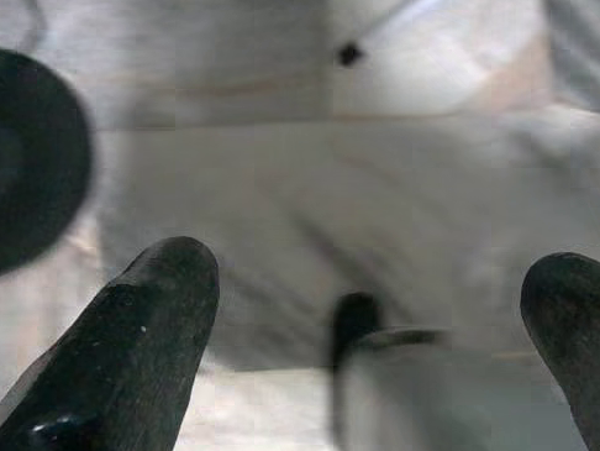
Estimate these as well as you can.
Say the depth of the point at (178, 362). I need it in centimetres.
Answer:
Around 7.8 cm.
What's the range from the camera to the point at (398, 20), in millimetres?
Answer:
Around 640 mm.
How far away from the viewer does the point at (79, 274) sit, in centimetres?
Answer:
Around 64.9 cm.
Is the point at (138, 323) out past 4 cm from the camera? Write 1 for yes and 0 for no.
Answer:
1
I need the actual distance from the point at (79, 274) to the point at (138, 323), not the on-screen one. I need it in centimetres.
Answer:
Around 63.6 cm.
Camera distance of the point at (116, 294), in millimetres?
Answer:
Around 74 mm.
